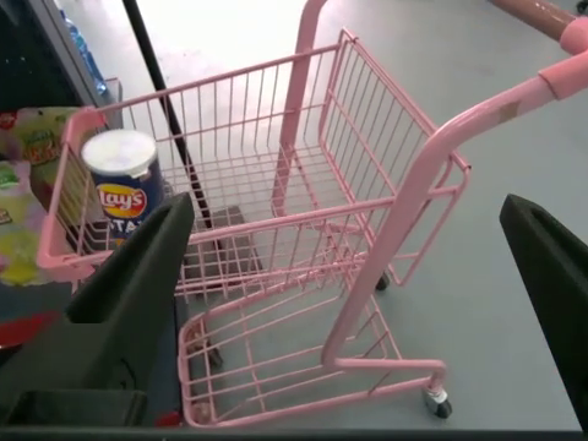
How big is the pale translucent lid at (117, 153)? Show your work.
Physical span ≈ 6.9 cm
Edge pixels: (81, 153), (156, 153)
Apparent span = 156 − 81 = 75 px
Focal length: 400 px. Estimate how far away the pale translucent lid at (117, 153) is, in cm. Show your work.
Distance = focal length × physical span / apparent span = 400 × 6.9 / 75 = 36.8 cm
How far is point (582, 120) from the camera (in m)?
1.819
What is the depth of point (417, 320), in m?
1.188
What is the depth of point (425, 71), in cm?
217.2
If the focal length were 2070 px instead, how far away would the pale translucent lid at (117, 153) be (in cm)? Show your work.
Distance = focal length × physical span / apparent span = 2070 × 6.9 / 75 = 190.4 cm
